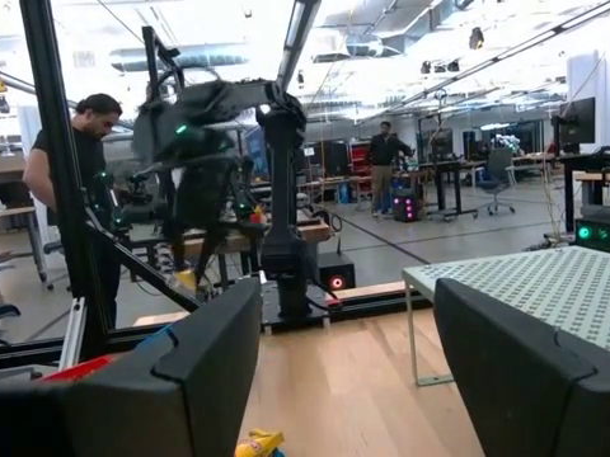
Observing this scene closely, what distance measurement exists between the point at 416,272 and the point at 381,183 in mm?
5385

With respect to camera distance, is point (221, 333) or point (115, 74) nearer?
point (221, 333)

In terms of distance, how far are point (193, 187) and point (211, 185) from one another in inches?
0.90

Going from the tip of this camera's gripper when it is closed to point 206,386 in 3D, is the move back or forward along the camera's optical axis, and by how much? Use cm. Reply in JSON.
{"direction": "back", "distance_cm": 4.1}

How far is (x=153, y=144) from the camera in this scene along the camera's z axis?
1.716 feet

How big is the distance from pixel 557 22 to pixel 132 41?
496.9cm

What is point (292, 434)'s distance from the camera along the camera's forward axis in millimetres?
458

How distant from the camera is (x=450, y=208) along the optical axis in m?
5.846

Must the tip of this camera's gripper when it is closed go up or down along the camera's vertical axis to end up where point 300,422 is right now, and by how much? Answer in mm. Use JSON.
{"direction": "down", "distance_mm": 208}

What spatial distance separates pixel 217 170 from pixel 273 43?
4.971 meters

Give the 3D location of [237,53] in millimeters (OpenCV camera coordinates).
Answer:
(-825, -2123, 5005)

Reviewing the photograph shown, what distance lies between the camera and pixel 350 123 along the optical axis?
562.4 cm

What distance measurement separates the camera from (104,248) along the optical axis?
2.413 ft

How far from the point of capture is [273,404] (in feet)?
1.722

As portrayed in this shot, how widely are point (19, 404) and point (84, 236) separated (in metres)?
0.773

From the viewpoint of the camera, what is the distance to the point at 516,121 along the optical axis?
5532 mm

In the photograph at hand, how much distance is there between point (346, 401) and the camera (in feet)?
1.679

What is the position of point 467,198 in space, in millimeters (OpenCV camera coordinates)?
(2309, -428, 5819)

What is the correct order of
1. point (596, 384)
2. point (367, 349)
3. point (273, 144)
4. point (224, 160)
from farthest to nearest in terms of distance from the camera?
point (273, 144), point (367, 349), point (224, 160), point (596, 384)

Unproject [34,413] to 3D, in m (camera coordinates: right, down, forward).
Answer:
(-0.023, 0.016, 0.035)

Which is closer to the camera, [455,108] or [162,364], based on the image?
[162,364]

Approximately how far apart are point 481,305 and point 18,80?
592.6 centimetres

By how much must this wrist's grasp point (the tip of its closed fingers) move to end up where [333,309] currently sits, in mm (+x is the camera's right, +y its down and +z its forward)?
(41, 134, 671)

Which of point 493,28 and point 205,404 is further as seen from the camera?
point 493,28

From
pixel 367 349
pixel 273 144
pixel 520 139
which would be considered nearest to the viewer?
pixel 367 349

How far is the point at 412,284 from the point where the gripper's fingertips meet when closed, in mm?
385

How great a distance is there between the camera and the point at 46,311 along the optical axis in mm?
3793
